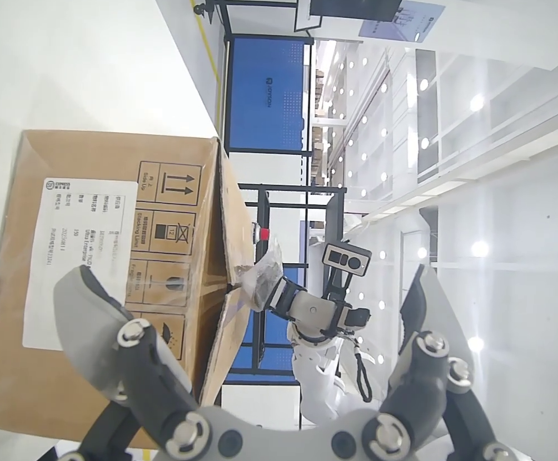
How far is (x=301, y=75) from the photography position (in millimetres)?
3513

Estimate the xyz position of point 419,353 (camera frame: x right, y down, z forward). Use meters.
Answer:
(0.039, 0.034, 0.069)

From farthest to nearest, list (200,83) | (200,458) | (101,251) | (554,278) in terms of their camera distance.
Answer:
(554,278) → (200,83) → (101,251) → (200,458)

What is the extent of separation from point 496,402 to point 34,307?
18.257 feet

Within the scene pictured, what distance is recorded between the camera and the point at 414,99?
5.17 metres

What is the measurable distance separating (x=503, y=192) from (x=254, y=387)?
4.68 m

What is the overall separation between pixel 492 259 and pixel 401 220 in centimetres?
208.5

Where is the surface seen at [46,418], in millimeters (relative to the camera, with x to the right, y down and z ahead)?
(-164, 131, 168)

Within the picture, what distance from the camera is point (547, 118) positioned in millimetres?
3263

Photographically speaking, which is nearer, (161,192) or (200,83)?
(161,192)

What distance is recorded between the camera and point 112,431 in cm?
7.1

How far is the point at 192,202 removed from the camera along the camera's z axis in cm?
20.0

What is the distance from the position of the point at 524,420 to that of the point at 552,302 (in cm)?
175.6

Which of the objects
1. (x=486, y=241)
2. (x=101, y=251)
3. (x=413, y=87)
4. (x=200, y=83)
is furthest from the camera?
(x=413, y=87)

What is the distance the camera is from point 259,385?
3104 mm

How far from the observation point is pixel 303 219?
3274mm

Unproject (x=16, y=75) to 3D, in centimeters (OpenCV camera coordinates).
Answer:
(-20.5, -12.2, 20.5)

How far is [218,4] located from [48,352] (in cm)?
371.9

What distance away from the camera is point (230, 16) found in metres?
3.28

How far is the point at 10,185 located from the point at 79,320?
0.20 meters

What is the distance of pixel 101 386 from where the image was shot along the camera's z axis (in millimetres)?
75

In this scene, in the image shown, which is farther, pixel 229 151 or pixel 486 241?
pixel 486 241

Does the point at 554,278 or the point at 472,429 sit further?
the point at 554,278
